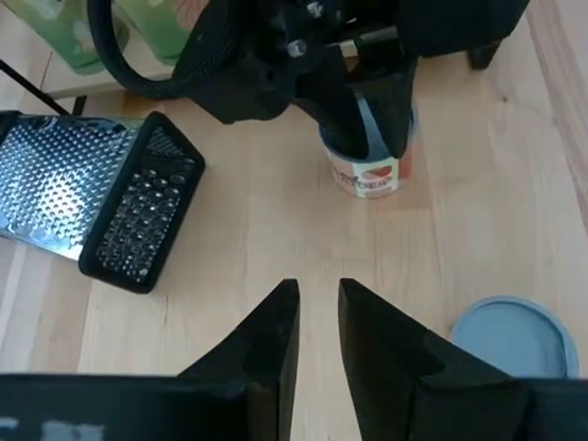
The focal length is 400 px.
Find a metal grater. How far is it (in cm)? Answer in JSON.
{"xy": [39, 194], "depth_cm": 30.2}
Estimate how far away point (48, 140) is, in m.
0.325
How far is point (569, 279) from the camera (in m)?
0.253
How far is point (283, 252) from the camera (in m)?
0.308
